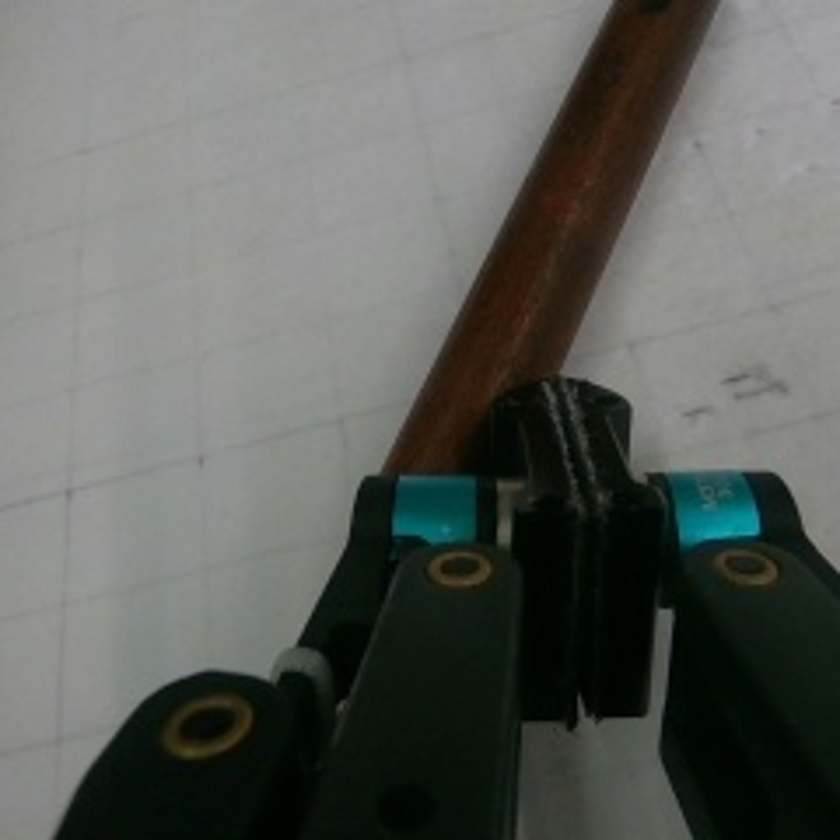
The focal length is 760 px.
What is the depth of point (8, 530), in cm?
12.6
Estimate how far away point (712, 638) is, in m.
0.061
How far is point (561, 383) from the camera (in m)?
0.091
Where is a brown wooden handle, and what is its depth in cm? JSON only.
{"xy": [509, 341], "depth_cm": 9.4}
